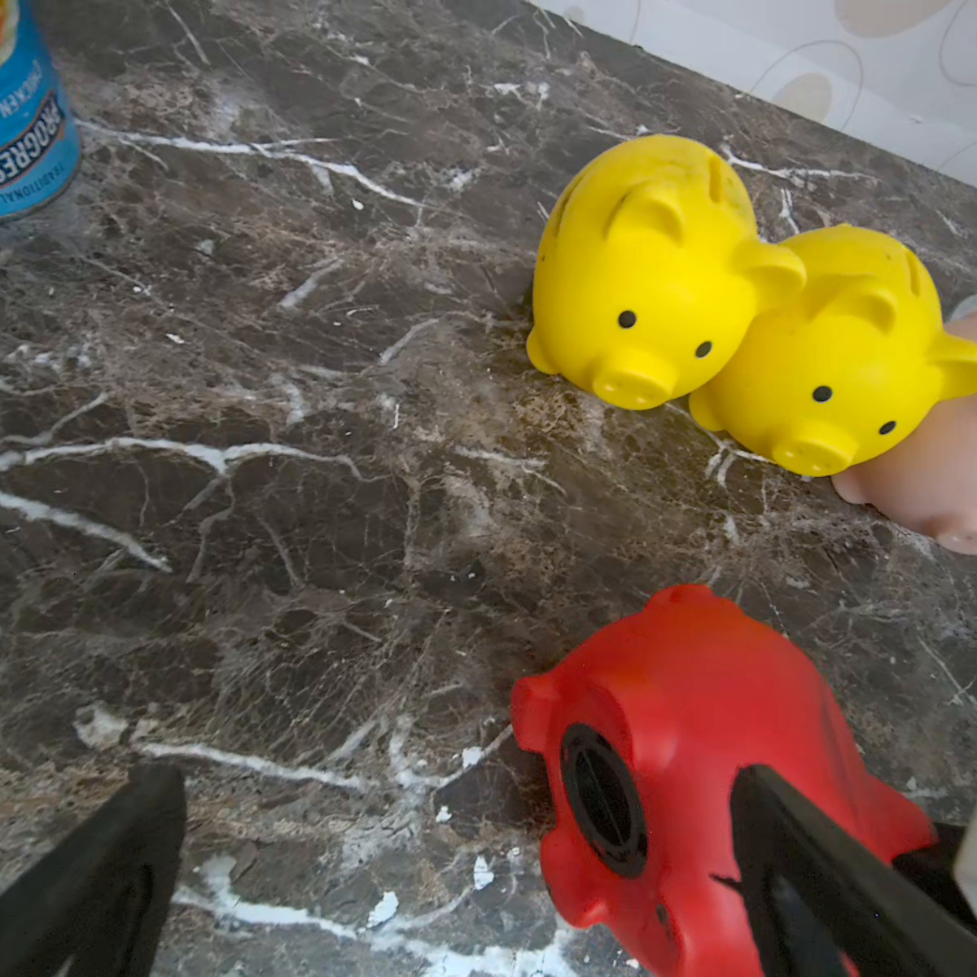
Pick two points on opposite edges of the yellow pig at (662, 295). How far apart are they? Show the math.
Real size ≈ 10.1 cm
Opposite edges: (561, 195), (726, 359)
Size in the image = √((726 - 561)² + (359 - 195)²) = 233 px
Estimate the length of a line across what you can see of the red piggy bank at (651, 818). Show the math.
Real size ≈ 11.2 cm
Opposite edges: (551, 893), (827, 688)
Size in the image = √((827 - 551)² + (893 - 688)²) = 344 px
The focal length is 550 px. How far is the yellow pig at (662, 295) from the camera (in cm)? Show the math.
Depth = focal length × real size / size in the image = 550 × 10.1 / 233 = 23.8 cm
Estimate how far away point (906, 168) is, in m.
0.489
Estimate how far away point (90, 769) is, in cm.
19.0
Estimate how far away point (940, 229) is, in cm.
47.3
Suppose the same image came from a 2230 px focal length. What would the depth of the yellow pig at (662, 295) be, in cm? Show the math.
Depth = focal length × real size / size in the image = 2230 × 10.1 / 233 = 96.7 cm
